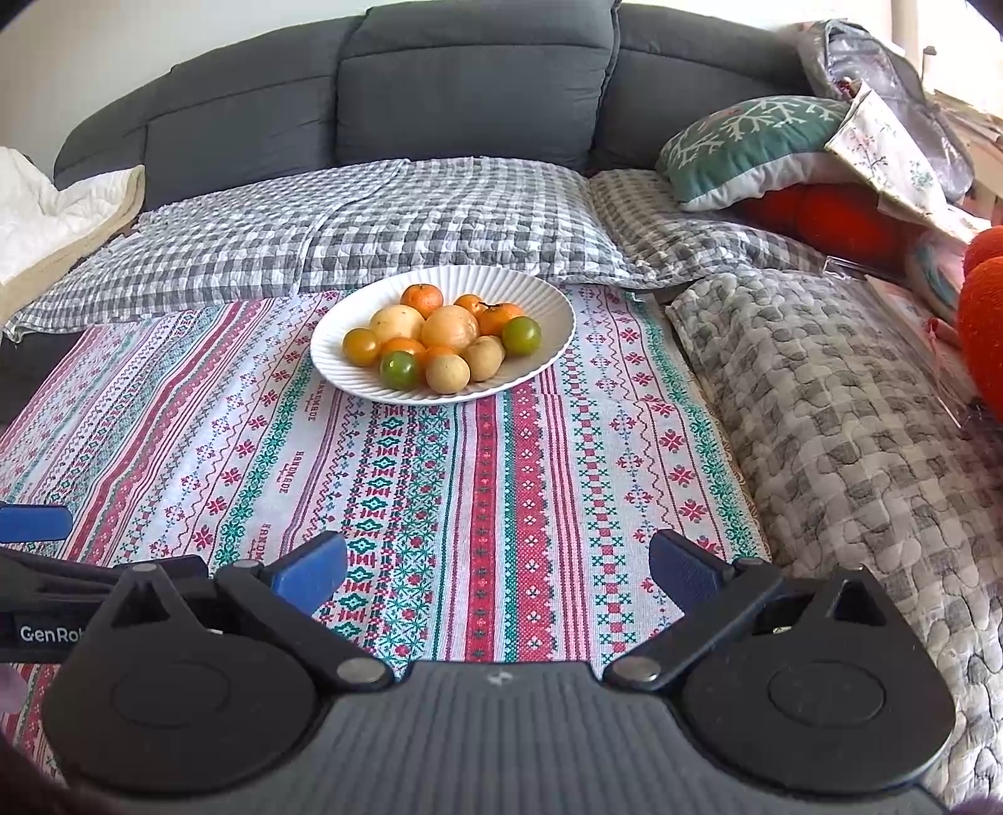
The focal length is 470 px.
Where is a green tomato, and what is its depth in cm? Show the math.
Location: (520, 335)
Endpoints: (501, 336), (541, 336)
Size in the image = 541 - 501 = 40 px
True size: about 2.9 cm
Depth = focal length * true size / size in the image = 470 * 2.9 / 40 = 34.1 cm
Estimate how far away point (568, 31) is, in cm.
67.0
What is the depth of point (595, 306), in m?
0.451
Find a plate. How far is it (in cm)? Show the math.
Location: (534, 295)
Endpoints: (311, 344), (575, 326)
Size in the image = sqrt((575 - 311)^2 + (344 - 326)^2) = 265 px
True size: about 20.8 cm
Depth = focal length * true size / size in the image = 470 * 20.8 / 265 = 36.9 cm
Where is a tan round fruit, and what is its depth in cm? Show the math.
Location: (451, 326)
Endpoints: (424, 323), (478, 333)
Size in the image = sqrt((478 - 424)^2 + (333 - 323)^2) = 55 px
True size: about 4.2 cm
Depth = focal length * true size / size in the image = 470 * 4.2 / 55 = 35.9 cm
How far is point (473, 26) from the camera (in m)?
0.698
